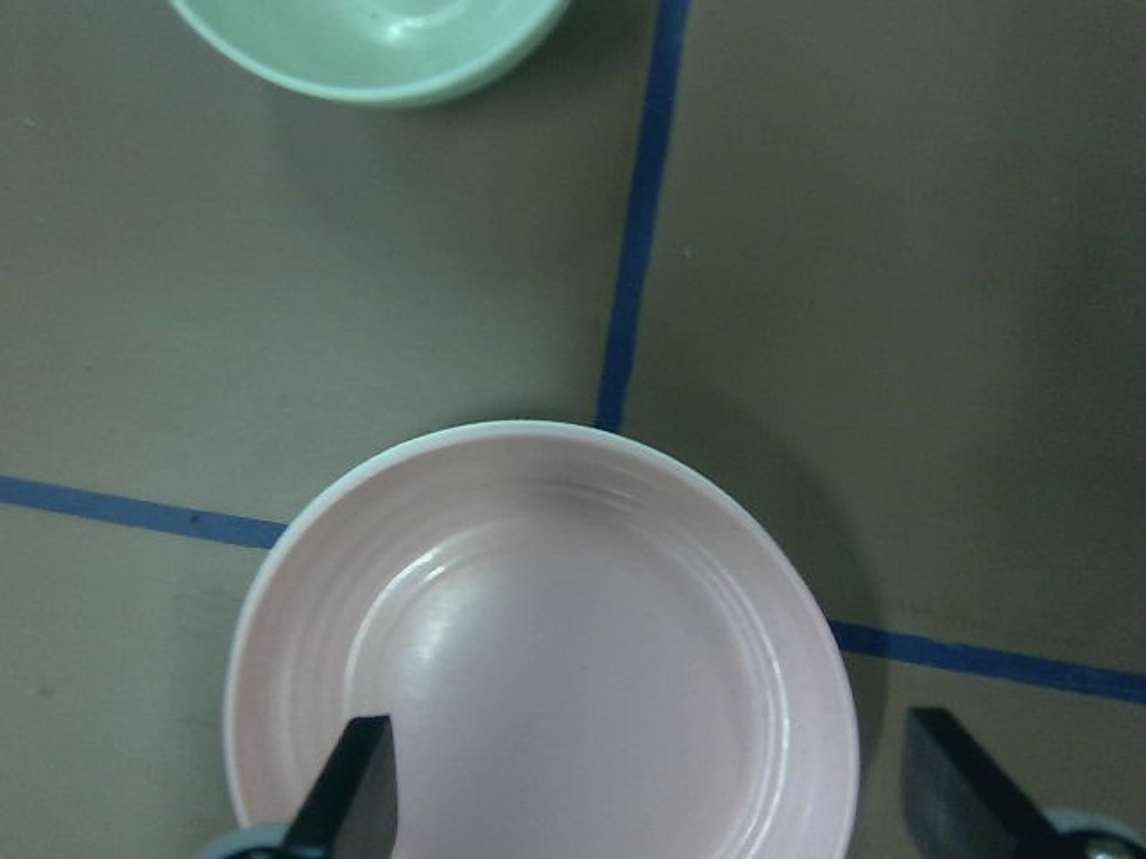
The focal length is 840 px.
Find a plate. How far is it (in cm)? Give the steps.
Location: (602, 666)
Opposite edges: (235, 639), (831, 639)
Size in the image = 831 - 235 = 596 px
True size ~ 19.1 cm
Distance = focal length * true size / size in the image = 840 * 19.1 / 596 = 26.9 cm
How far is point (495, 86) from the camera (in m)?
0.272
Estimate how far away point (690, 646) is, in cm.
28.1
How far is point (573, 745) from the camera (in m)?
0.290
